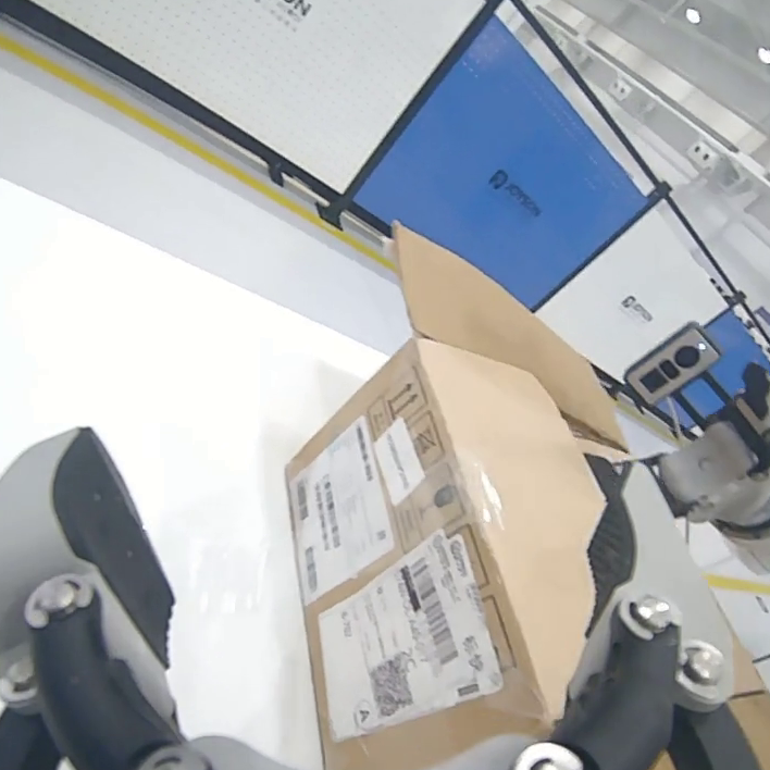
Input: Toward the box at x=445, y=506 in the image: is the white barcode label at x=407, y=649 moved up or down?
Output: up
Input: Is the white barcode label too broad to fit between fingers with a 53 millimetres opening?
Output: yes
